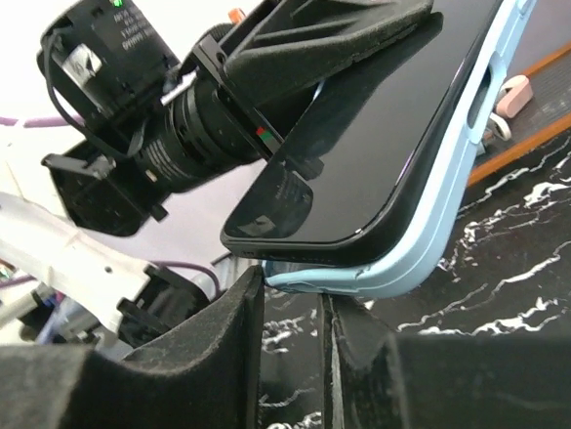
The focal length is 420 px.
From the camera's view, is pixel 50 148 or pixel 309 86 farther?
pixel 50 148

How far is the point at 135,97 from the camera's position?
0.244m

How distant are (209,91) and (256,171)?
0.468m

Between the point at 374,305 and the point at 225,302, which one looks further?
the point at 374,305

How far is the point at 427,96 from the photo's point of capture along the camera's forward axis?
0.101 metres

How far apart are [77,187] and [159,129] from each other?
8.4 centimetres

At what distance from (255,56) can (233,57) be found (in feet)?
0.038

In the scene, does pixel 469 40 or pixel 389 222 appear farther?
pixel 469 40

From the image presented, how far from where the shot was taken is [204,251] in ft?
2.473

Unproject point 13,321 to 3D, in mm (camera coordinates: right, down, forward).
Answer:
(-830, 326, 1332)

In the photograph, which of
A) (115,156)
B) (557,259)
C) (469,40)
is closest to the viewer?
(469,40)

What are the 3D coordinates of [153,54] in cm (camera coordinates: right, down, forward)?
(-7.3, -9.0, 24.4)

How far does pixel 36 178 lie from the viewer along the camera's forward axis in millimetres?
318

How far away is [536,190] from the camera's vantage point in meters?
0.423

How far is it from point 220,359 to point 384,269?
36mm

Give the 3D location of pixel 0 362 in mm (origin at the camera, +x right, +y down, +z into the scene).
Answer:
(-22, 11, 34)

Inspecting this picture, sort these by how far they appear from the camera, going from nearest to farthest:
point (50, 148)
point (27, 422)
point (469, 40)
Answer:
1. point (27, 422)
2. point (469, 40)
3. point (50, 148)

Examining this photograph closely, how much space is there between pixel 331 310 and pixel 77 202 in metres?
0.258

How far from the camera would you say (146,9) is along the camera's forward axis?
0.590m

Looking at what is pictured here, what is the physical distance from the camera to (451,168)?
0.090 metres

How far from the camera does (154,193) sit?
11.38 inches

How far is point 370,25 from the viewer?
0.471ft
